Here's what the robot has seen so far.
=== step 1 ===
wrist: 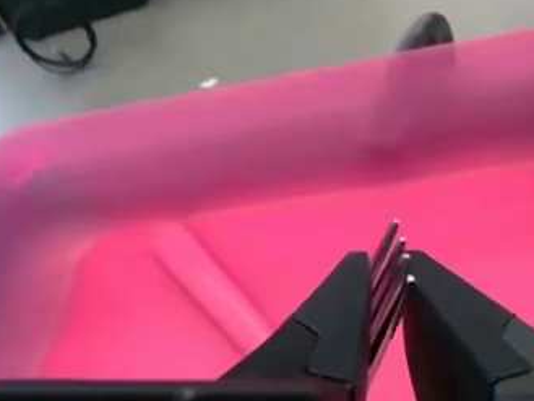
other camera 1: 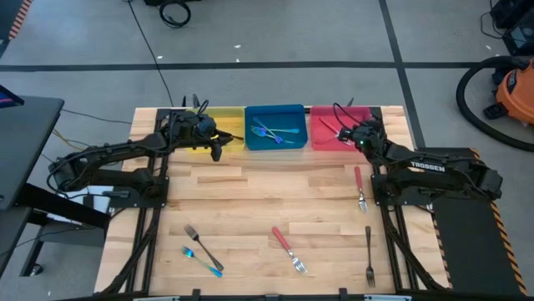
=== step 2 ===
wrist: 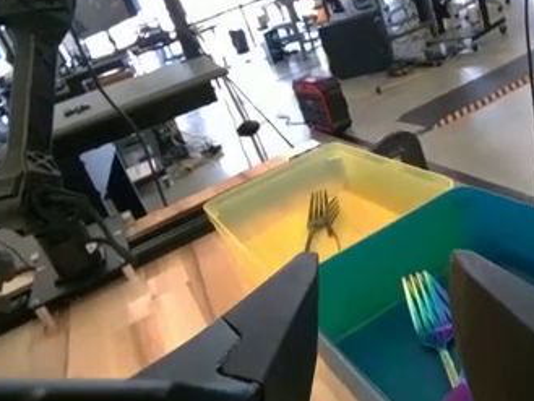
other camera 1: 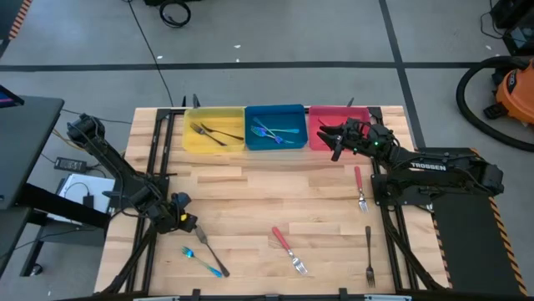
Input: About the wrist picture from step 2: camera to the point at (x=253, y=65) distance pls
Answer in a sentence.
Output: The point at (x=253, y=65) sits 4.98 meters from the camera.
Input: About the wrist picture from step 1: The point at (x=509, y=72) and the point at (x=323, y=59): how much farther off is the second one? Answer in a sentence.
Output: The depth gap between the point at (x=509, y=72) and the farther point at (x=323, y=59) is 1.50 meters.
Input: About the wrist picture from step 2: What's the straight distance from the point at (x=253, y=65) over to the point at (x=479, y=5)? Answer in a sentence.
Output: Measured point to point, the point at (x=253, y=65) and the point at (x=479, y=5) are 2.12 meters apart.
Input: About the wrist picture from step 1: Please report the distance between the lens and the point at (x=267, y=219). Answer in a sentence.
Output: The z-distance from the camera to the point at (x=267, y=219) is 0.25 meters.
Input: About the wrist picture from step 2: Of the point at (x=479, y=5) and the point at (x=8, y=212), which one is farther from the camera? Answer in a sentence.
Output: Out of the point at (x=8, y=212) and the point at (x=479, y=5), the one further from the camera is the point at (x=479, y=5).
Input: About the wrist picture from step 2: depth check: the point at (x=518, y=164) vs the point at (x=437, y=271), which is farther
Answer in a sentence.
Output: Measured from the camera, the farther of the point at (x=518, y=164) and the point at (x=437, y=271) is the point at (x=518, y=164).
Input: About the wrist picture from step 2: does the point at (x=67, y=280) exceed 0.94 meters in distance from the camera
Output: no
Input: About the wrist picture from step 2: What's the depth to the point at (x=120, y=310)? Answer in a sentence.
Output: The point at (x=120, y=310) lies at roughly 0.62 meters from the camera.
